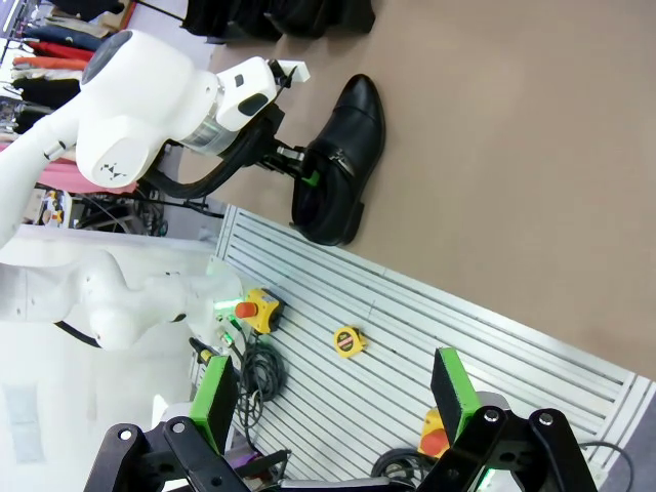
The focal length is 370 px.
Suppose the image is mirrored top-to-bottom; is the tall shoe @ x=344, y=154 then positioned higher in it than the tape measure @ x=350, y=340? no
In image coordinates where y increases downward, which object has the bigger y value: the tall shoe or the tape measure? the tape measure
